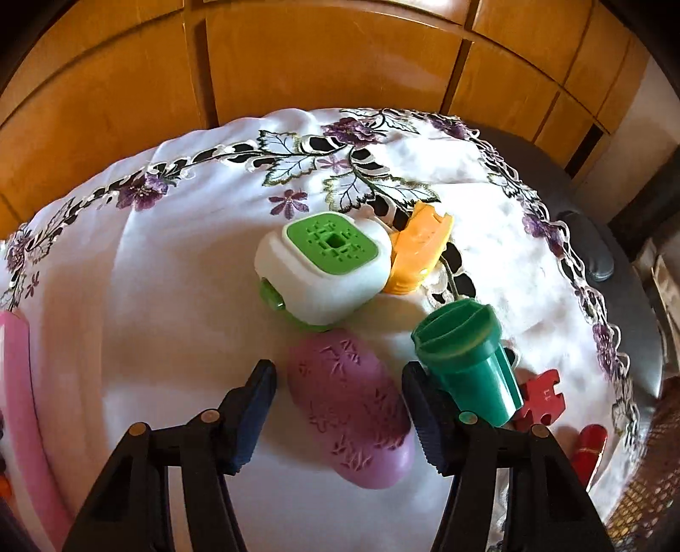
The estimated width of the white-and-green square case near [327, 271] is 0.047 m.
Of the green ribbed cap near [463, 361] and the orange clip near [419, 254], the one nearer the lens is the green ribbed cap.
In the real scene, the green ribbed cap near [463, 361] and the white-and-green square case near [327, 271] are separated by 0.059 m, point to point.
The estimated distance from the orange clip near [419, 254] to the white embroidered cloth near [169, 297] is 0.144 m.
